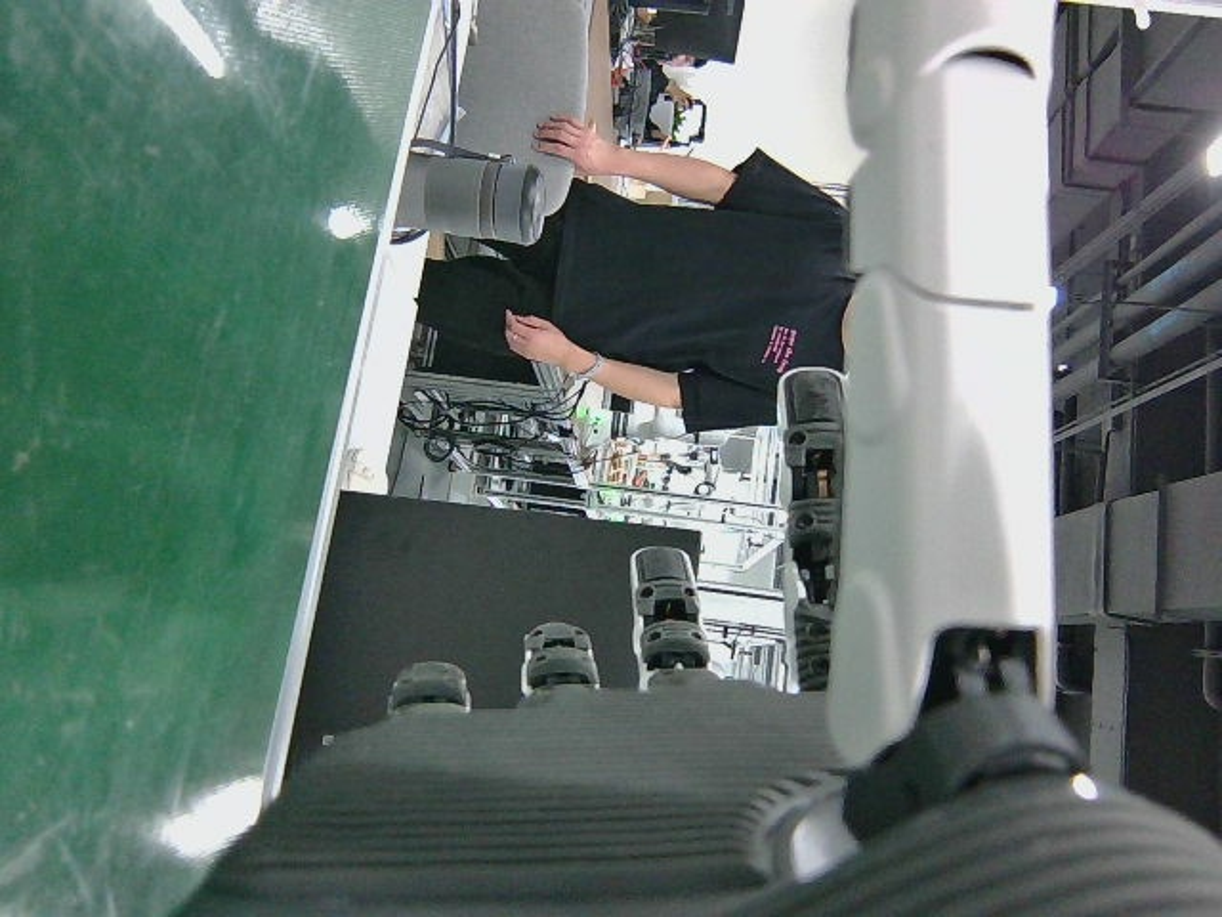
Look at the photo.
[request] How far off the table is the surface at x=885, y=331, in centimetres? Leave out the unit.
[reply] 10.2
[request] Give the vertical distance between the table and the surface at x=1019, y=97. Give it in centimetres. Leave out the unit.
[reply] 11.1
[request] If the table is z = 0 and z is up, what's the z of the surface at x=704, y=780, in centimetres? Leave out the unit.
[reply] 9.4
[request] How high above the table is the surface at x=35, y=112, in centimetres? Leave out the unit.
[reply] 0.0
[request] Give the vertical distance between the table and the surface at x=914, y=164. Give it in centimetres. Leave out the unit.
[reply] 10.3
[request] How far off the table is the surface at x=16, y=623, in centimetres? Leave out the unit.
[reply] 0.0
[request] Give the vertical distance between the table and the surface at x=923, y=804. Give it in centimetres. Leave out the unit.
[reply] 10.8
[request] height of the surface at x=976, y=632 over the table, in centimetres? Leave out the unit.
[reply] 11.1
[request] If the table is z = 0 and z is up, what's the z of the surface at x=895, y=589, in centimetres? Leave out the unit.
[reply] 10.5
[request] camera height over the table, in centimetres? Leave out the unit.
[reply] 8.0
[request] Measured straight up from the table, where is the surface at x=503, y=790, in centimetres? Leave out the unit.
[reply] 7.6
